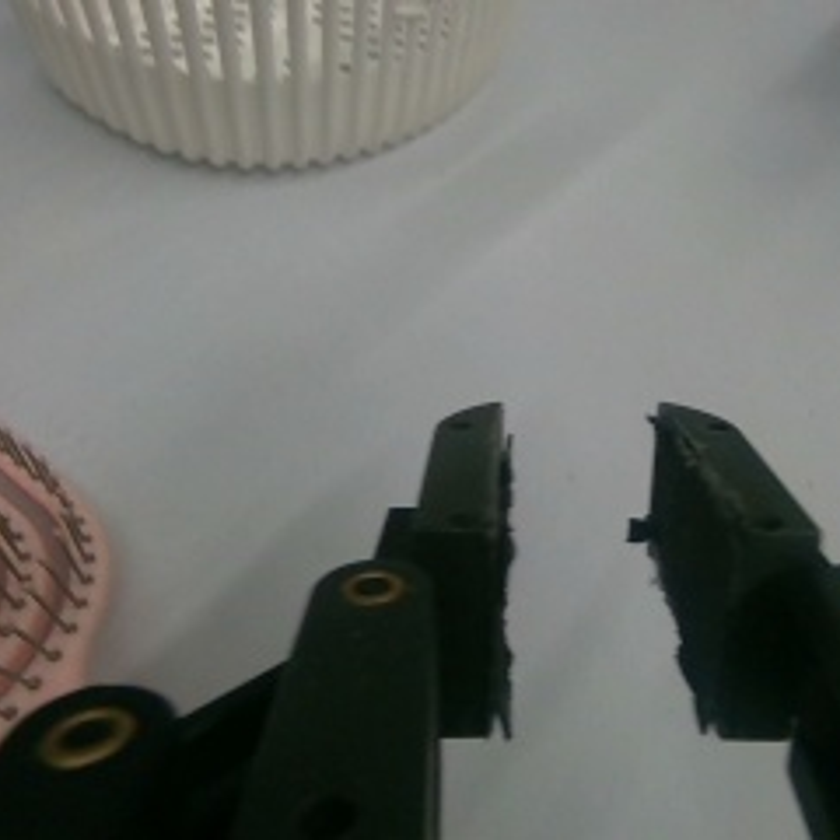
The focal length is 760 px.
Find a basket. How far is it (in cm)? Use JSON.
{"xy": [243, 82], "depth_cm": 18.5}
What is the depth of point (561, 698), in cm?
15.4
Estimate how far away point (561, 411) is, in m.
0.192
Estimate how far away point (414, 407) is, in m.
0.184
